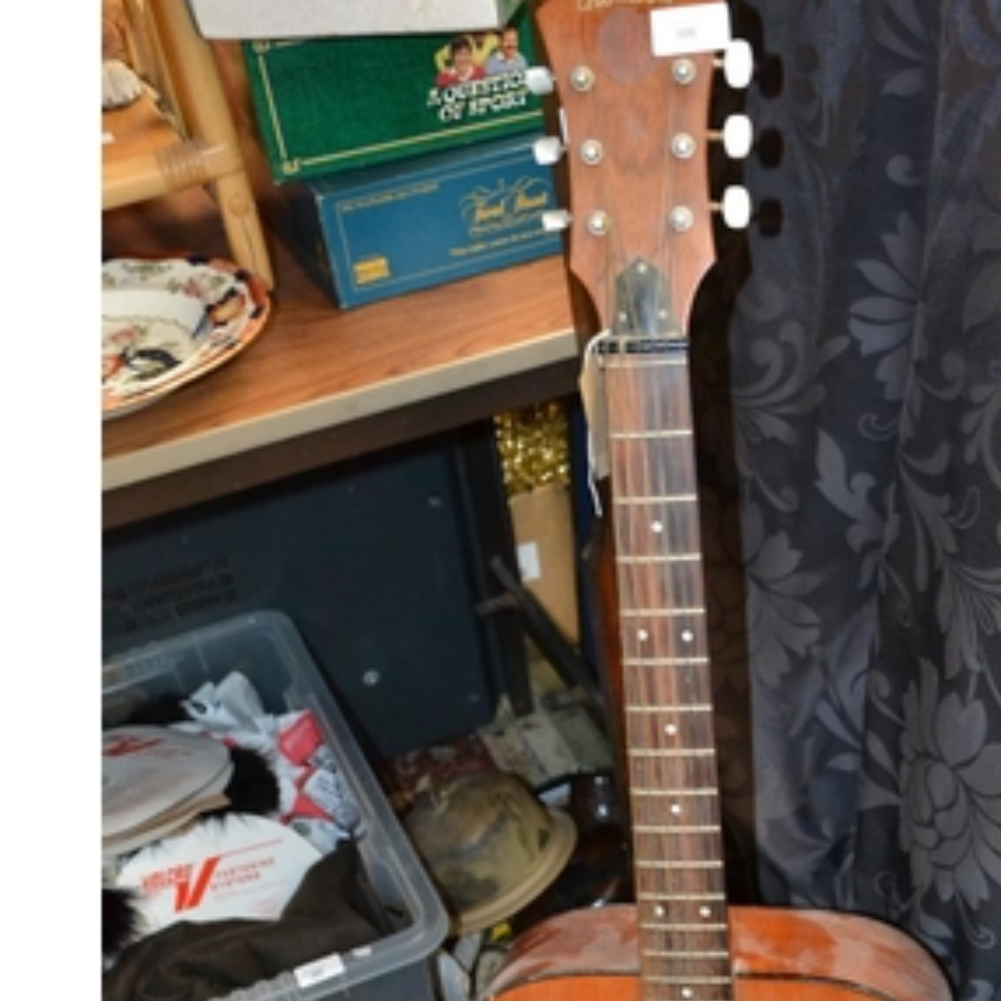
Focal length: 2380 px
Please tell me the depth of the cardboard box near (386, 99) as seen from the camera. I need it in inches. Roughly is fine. 65 inches
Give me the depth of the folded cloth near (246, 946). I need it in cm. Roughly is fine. 184 centimeters
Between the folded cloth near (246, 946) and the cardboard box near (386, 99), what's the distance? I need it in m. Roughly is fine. 0.64 meters
